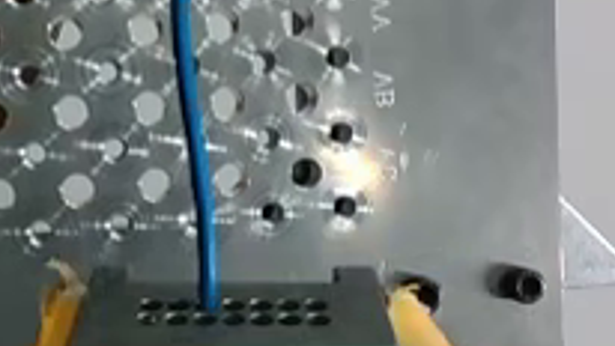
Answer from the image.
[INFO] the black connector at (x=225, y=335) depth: 4.3 inches
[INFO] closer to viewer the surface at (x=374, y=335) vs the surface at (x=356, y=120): The surface at (x=374, y=335)
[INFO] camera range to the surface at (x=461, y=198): 9.9 inches
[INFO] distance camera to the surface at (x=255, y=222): 9.3 inches
